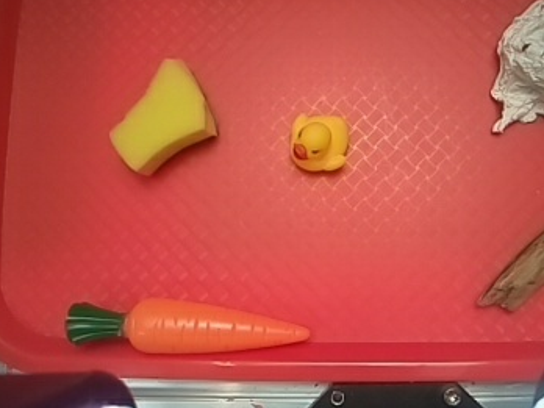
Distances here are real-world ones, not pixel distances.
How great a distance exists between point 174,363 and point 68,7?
22.0 centimetres

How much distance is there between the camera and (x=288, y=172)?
0.296 metres

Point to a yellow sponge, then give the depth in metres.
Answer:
[163, 119], 0.288 metres

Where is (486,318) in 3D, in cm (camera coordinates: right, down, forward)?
(12.0, 6.4, 27.7)

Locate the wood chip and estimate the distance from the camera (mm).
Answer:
(532, 266), 271 mm

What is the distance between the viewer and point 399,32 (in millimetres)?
300

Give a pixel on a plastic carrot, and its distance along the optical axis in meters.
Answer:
(199, 329), 0.273 meters

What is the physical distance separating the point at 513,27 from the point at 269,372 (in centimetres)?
23.3

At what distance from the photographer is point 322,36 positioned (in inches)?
11.95

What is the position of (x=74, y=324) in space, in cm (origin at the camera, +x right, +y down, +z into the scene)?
(-10.7, 6.5, 28.3)

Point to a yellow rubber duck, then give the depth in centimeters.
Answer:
[318,143], 27.9 centimeters

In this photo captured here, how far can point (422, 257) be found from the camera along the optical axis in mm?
284

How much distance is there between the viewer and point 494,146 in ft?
0.946

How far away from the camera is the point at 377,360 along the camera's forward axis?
0.264 m

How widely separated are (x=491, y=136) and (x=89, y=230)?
0.778ft

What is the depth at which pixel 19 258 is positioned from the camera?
303 mm

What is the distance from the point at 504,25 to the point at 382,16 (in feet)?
0.240

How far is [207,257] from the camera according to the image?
29.4cm
